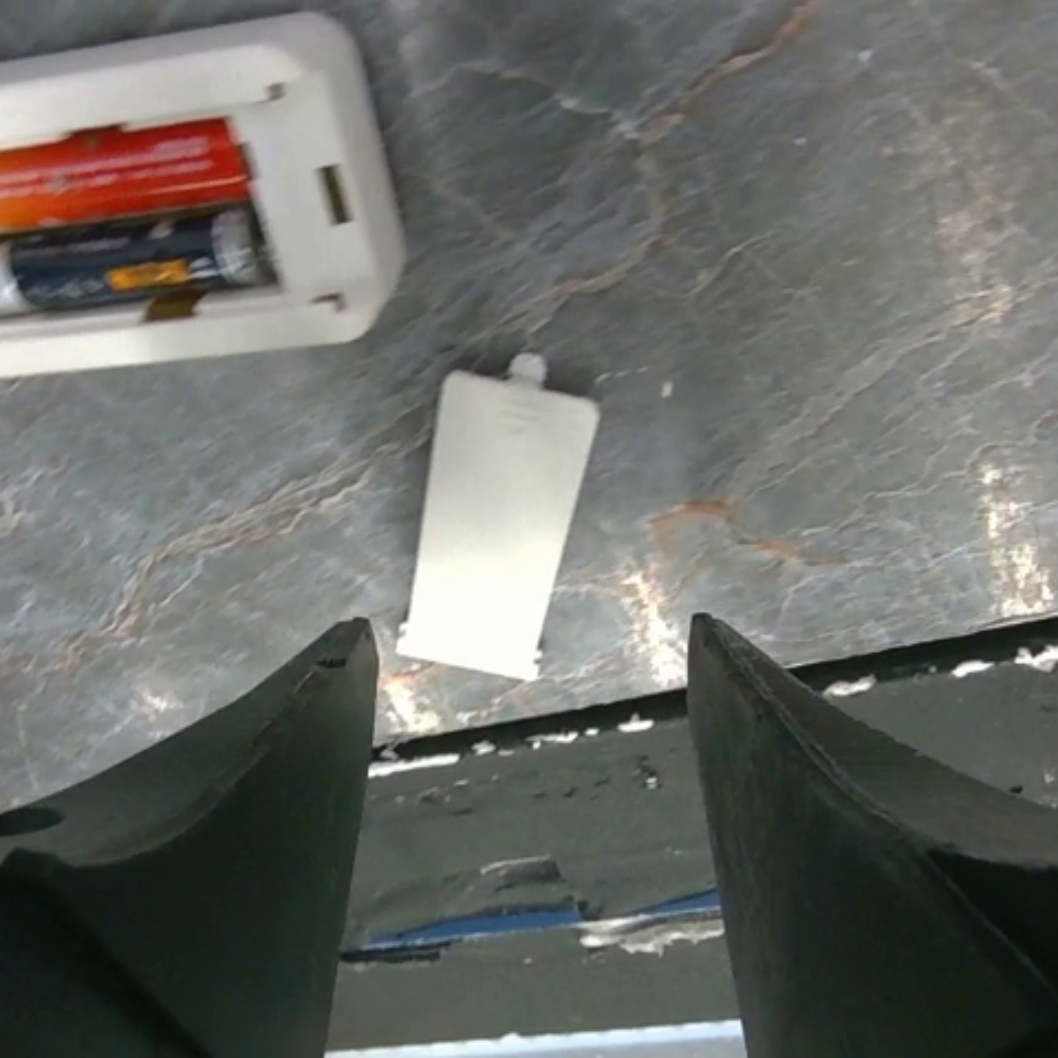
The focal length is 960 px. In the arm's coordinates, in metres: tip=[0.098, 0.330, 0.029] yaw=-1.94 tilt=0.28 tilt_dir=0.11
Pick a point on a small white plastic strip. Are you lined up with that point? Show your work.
Small white plastic strip: pixel (514, 430)
Where the gripper would land: (545, 567)
Gap right in the image ~ -0.005 m
Gap up in the image ~ 0.028 m
Image right, in the arm's axes = (cos(yaw), sin(yaw)) = (cos(-1.94), sin(-1.94)) = (-0.361, -0.933)
Image up, in the arm's axes = (-sin(yaw), cos(yaw)) = (0.933, -0.361)
Move = gap right * image right + gap up * image up = -0.005 * (-0.361, -0.933) + 0.028 * (0.933, -0.361) = (0.028, -0.005) m
New position = tip + move = (0.098, 0.330) + (0.028, -0.005) = (0.126, 0.325) m
Distance to move = sqrt(0.028**2 + (-0.005)**2) = 0.028 m
Lined up (within 0.02 m)? 0.028 >= 0.02, so no
